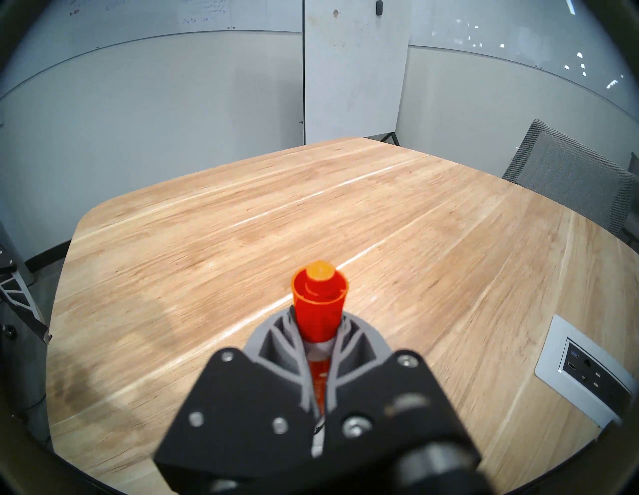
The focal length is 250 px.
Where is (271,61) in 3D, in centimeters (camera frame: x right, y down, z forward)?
(-34.2, -135.6, 169.0)

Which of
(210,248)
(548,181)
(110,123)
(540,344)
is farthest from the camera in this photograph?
(110,123)

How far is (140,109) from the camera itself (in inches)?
52.62

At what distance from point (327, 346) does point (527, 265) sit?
1.435ft

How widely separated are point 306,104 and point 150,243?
70.98 inches

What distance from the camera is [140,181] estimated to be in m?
1.561

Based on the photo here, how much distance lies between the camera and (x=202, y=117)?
1615 mm

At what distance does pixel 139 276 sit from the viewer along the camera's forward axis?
12.93 inches

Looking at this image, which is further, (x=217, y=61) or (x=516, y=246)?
(x=217, y=61)

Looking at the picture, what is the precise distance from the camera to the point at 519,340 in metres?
0.255

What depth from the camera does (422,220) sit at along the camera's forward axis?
45.9cm

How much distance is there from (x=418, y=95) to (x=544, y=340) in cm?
276.9

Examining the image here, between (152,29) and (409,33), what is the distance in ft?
7.587

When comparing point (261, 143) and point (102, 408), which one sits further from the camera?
point (261, 143)

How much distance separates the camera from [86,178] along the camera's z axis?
131.3 cm

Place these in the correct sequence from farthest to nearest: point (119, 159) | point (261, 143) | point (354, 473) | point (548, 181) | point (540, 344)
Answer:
1. point (261, 143)
2. point (119, 159)
3. point (548, 181)
4. point (540, 344)
5. point (354, 473)

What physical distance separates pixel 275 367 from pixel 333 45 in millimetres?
2216

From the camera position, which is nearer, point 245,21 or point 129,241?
point 129,241

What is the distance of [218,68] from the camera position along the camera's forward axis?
1.504m

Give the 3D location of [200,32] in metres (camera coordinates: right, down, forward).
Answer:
(-0.739, -1.330, 1.298)

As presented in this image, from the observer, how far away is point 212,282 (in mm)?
325

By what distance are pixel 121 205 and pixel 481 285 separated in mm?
711

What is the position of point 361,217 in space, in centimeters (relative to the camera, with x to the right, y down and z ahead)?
(8.5, -4.5, 46.1)
